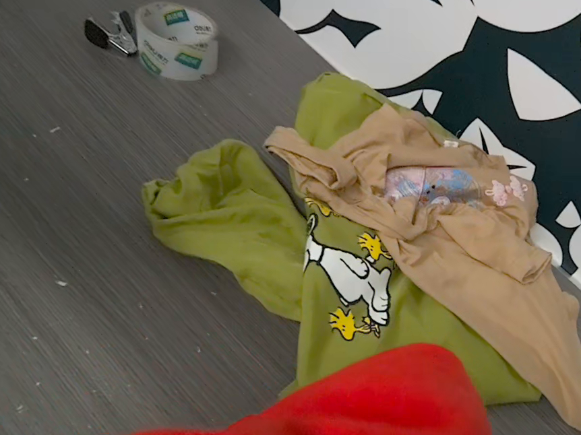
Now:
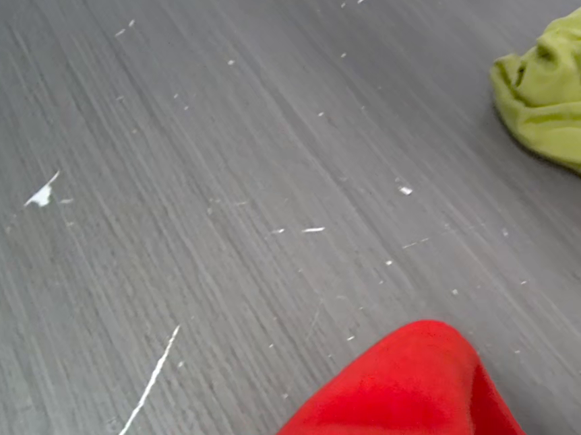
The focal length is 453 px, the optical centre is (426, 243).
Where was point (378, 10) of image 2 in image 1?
[67, 138]
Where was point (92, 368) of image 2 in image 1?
out of view
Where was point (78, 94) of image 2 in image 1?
out of view
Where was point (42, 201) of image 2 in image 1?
out of view
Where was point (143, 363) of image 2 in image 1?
out of view
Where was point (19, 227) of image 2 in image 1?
out of view
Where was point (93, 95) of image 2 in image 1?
out of view
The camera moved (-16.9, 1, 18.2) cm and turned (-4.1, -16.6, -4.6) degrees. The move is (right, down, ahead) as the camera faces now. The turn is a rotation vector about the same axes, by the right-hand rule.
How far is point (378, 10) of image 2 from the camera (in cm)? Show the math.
Same point in image 1: (67, 138)
Lens distortion: small, but non-square pixels can throw off triangulation
Estimated depth ~ 34.8 cm
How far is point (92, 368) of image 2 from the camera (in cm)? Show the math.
Same point in image 1: out of view, so can't triangulate
Estimated depth ~ 18.4 cm
